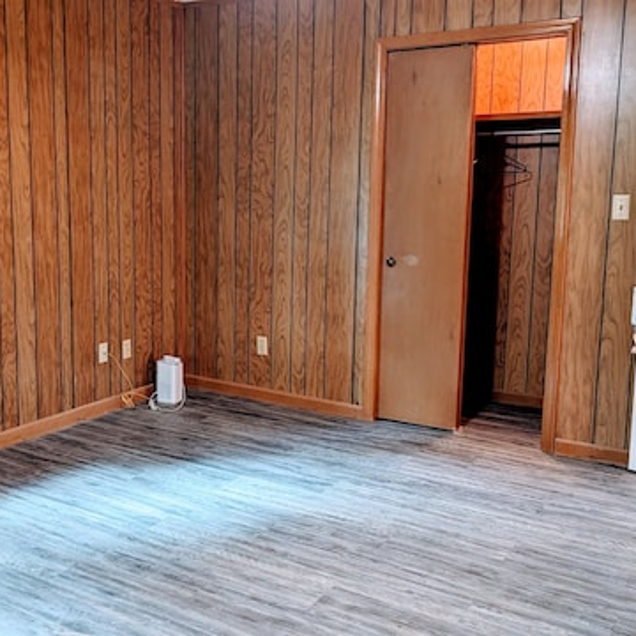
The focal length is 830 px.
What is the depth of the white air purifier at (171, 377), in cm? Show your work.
Opposite edges: (169, 355), (169, 406)
Actual size ≈ 30.4 cm
Apparent size = 406 − 355 = 51 px
Depth = focal length × actual size / apparent size = 830 × 30.4 / 51 = 494.7 cm
